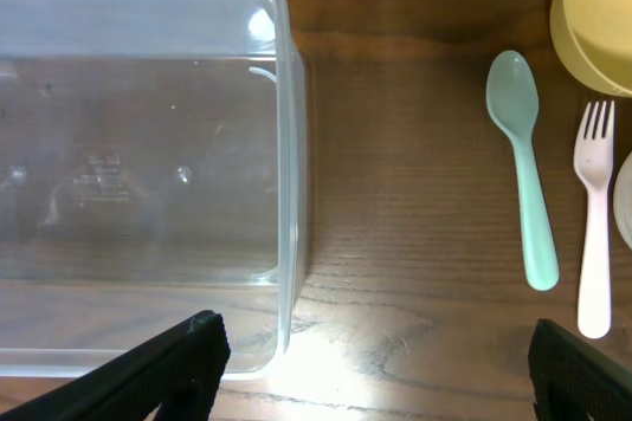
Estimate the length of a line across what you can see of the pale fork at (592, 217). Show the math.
Actual span ≈ 16.2 cm
Edges: (590, 337), (594, 101)
Span in the image = sqrt((594 - 590)^2 + (337 - 101)^2) = 236 px
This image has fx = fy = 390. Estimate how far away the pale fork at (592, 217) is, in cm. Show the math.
Distance from the camera = focal length * actual span / span in the image = 390 * 16.2 / 236 = 26.8 cm
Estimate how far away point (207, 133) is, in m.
0.26
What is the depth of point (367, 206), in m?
0.27
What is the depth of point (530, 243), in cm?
26.0
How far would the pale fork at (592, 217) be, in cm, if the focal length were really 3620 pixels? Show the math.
Distance from the camera = focal length * actual span / span in the image = 3620 * 16.2 / 236 = 248.5 cm
